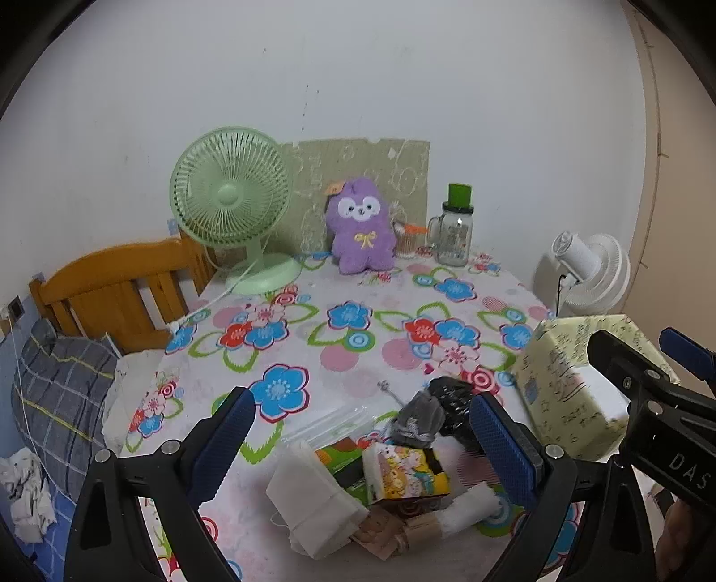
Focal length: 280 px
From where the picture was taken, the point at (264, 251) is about 0.67 meters away.
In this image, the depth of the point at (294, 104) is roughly 0.48 meters.
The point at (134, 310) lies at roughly 0.65 meters from the camera.
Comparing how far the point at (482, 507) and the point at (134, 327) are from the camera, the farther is the point at (134, 327).
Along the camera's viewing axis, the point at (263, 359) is 0.37 meters out.
